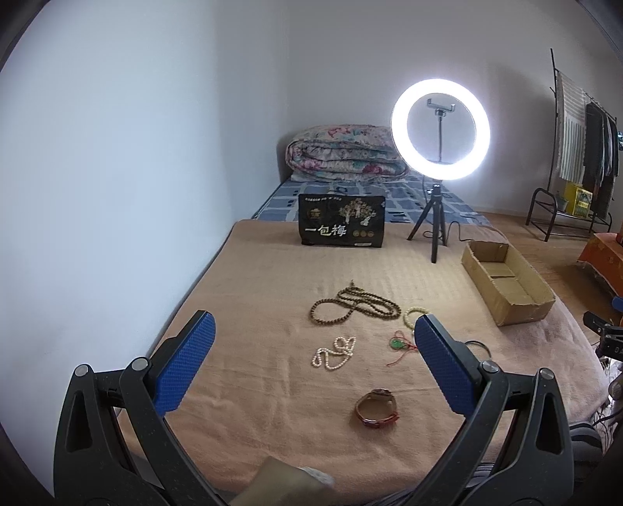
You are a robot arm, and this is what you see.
Can you tell how far the red watch near (377,408) is from the camera?

Roughly 10.7 inches.

Can you tell how far the tripod near (440,128) is from the camera?

Roughly 19.0 inches.

Can you tell how far the tan blanket near (272,272) is from the camera?

Roughly 22.5 inches.

Can you tell how far the point at (320,84) is from the camera?

Roughly 57.0 inches.

Can you tell how far the point at (289,436) is from the camera?

Roughly 9.5 inches.

Can you tell how far the folded quilt near (342,153) is from the camera?

Roughly 50.0 inches.

